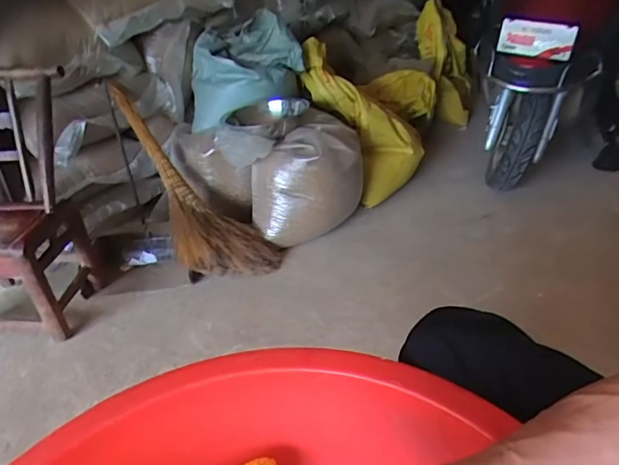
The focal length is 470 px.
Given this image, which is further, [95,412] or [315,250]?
[315,250]

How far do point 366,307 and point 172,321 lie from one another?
1.713ft

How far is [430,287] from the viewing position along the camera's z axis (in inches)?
52.26

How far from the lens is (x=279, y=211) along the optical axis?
4.895ft

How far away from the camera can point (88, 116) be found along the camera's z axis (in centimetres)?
150.4

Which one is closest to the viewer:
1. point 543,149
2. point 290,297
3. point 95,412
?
point 95,412

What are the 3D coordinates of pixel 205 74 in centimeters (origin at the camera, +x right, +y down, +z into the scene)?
(-35.1, -53.4, 160.2)

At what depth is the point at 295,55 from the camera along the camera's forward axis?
5.277ft

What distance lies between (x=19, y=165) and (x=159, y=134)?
525mm

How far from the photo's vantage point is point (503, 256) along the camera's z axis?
1508 millimetres

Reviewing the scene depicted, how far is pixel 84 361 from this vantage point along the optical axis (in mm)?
1162

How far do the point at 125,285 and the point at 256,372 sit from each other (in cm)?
110.8

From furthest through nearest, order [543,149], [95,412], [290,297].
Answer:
[543,149] → [290,297] → [95,412]

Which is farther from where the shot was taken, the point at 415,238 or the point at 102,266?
the point at 415,238

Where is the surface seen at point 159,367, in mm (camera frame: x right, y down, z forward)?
(-353, 319, 1120)

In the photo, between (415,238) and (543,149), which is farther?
(543,149)

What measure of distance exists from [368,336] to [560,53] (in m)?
1.164

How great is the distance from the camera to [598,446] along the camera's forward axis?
1.004ft

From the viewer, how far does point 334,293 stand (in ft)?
4.627

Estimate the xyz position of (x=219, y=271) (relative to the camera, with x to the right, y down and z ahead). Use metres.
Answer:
(-0.263, 0.114, 1.387)

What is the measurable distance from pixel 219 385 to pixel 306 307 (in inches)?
32.81

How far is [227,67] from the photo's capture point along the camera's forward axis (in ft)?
5.037

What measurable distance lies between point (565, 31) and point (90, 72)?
148.9 centimetres
